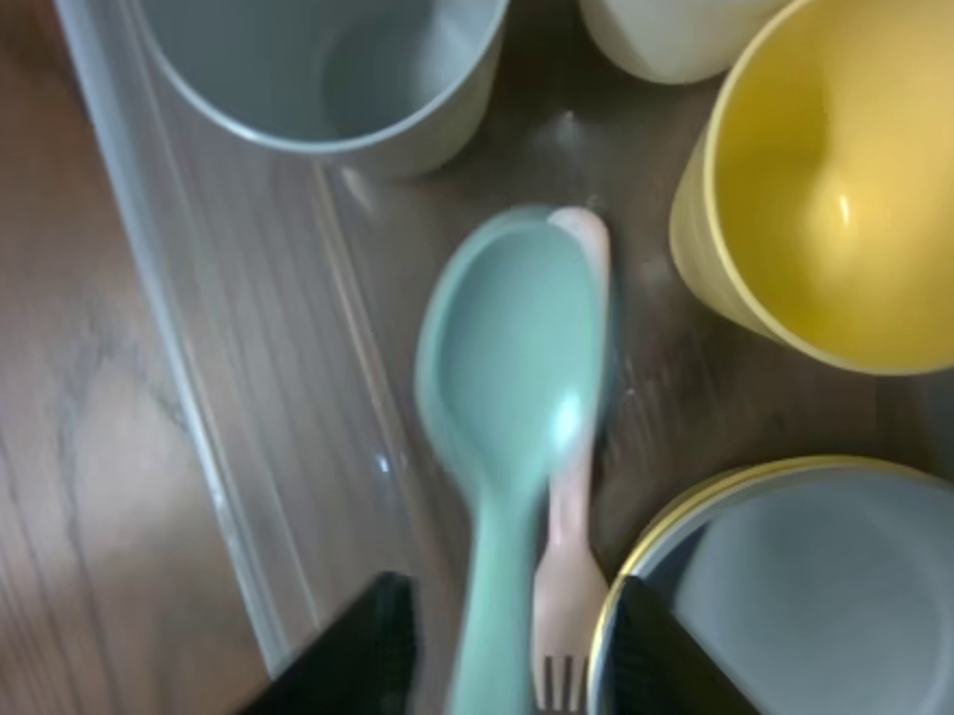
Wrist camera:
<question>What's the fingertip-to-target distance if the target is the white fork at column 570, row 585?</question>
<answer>~13.0 cm</answer>
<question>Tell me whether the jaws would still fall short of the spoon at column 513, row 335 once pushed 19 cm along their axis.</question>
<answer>No</answer>
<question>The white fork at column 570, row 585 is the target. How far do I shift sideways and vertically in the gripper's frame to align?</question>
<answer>Right 2.0 cm and down 8.0 cm</answer>
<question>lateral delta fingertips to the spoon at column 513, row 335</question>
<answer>Right 0.2 cm</answer>
